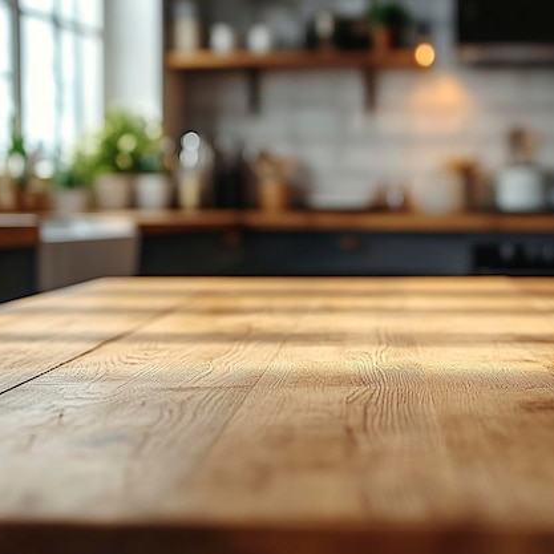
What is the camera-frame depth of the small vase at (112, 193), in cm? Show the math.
Edges: (93, 189), (132, 189)
Real size parallel to the image plane ≈ 16.2 cm
Size in the image = 132 - 93 = 39 px
Focal length ≈ 1010 px
Depth = focal length × real size / size in the image = 1010 × 16.2 / 39 = 419.5 cm
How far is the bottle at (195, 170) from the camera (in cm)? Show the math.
Edges: (195, 131), (190, 209)
Real size parallel to the image plane ≈ 34.1 cm
Size in the image = √((195 - 190)² + (209 - 131)²) = 78 px
Depth = focal length × real size / size in the image = 1010 × 34.1 / 78 = 441.6 cm
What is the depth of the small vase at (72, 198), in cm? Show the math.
Edges: (51, 200), (89, 200)
Real size parallel to the image plane ≈ 14.9 cm
Size in the image = 89 - 51 = 38 px
Depth = focal length × real size / size in the image = 1010 × 14.9 / 38 = 396.0 cm
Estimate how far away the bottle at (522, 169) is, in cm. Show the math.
Edges: (519, 127), (519, 211)
Real size parallel to the image plane ≈ 36.7 cm
Size in the image = 211 - 127 = 84 px
Depth = focal length × real size / size in the image = 1010 × 36.7 / 84 = 441.3 cm
